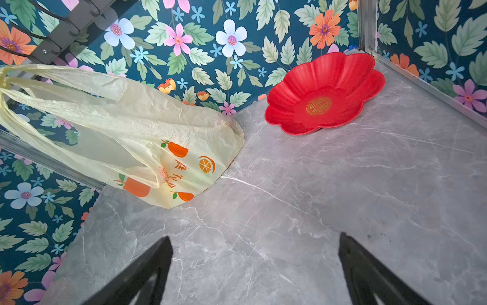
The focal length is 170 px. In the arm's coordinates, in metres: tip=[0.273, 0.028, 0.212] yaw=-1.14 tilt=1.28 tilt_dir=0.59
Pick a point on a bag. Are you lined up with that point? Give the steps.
Bag: at (156, 146)
Spot straight below the gripper: (327, 289)
Error right in the image ≈ -0.234 m
Error up in the image ≈ 0.210 m
Image right, in the arm's axes = (cos(yaw), sin(yaw)) = (cos(-1.14), sin(-1.14)) = (0.418, -0.909)
Image up, in the arm's axes = (-sin(yaw), cos(yaw)) = (0.909, 0.418)
Move = error right · image right + error up · image up = -0.234 · (0.418, -0.909) + 0.210 · (0.909, 0.418) = (0.093, 0.300) m
New position = tip + move = (0.273, 0.028) + (0.093, 0.300) = (0.366, 0.328) m
Length of the move = √(0.093² + 0.300²) = 0.314 m
Lined up (within 0.02 m)? 0.314 ≥ 0.02, so no
